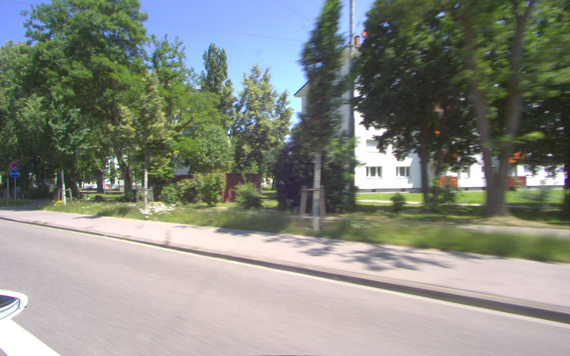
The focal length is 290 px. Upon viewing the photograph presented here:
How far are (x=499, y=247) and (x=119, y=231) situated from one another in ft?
33.2

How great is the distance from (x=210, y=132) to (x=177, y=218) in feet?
76.1

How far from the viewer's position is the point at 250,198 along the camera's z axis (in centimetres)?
1546

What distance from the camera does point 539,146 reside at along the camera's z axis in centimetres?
1269

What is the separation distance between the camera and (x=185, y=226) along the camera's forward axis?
33.1ft

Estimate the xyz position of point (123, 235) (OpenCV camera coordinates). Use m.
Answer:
(-4.82, 1.49, 8.71)

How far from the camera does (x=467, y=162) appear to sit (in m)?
16.8

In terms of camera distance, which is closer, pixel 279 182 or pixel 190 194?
pixel 279 182

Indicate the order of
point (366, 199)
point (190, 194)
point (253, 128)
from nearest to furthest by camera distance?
point (190, 194), point (253, 128), point (366, 199)

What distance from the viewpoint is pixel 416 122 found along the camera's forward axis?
15031 mm

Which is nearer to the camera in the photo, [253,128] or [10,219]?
[10,219]

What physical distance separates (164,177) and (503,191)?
2085 centimetres

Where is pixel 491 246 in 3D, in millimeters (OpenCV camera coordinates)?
(4165, 1222, 5889)

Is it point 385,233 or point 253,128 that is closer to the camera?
point 385,233

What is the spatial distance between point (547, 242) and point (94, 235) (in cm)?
1168

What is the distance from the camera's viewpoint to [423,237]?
688cm

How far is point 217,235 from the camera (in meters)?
8.31

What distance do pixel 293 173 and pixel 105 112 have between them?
1669 cm

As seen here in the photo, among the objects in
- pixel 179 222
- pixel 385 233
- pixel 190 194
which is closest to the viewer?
pixel 385 233

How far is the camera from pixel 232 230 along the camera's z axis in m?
9.08

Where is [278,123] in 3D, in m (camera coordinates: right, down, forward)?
(-0.65, -5.24, 26.37)

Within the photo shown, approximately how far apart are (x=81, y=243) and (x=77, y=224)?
4128 mm

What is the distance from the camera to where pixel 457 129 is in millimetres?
14316
